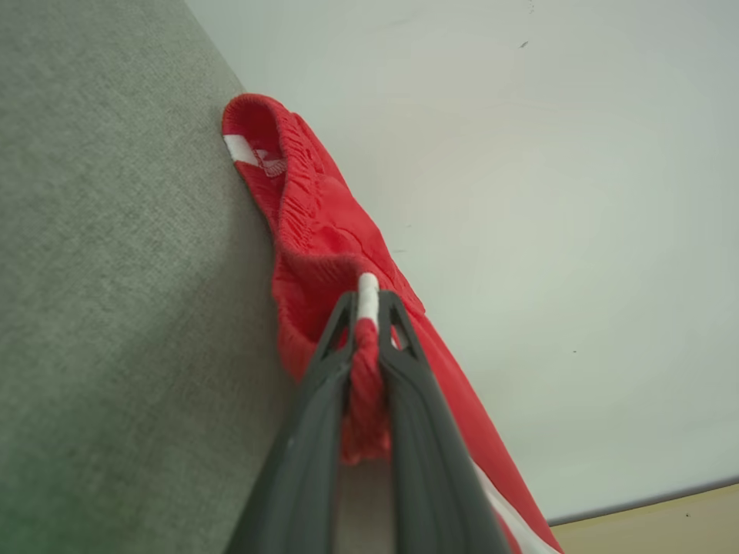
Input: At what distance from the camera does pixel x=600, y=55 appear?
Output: Around 392 mm.
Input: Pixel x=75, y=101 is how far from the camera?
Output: 100 mm.
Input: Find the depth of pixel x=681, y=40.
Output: Estimated at 372 mm.
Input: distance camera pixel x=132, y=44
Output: The depth is 133 mm.
